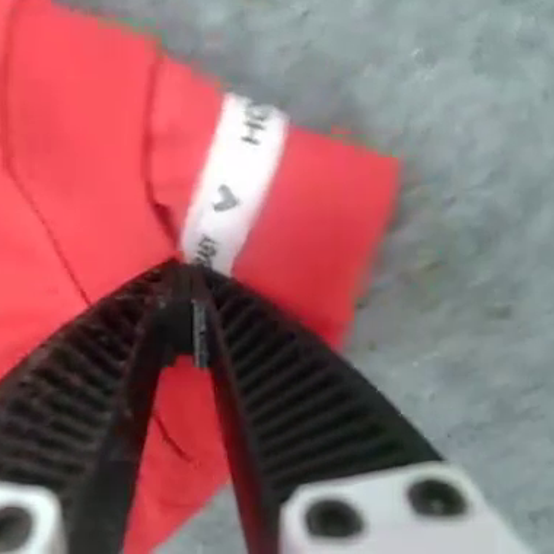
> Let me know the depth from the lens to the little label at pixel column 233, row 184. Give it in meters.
0.116
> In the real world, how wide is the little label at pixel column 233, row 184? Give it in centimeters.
1.2
